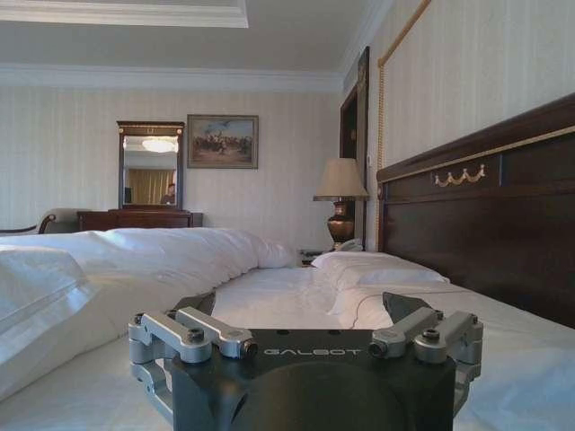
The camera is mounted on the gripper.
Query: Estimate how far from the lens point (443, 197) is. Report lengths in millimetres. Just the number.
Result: 1380
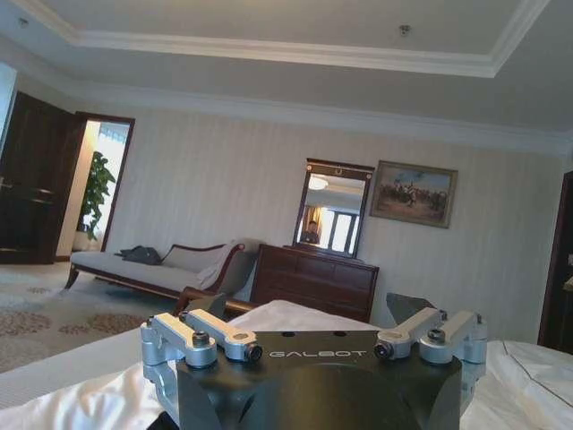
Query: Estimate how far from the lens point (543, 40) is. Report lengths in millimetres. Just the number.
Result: 2132
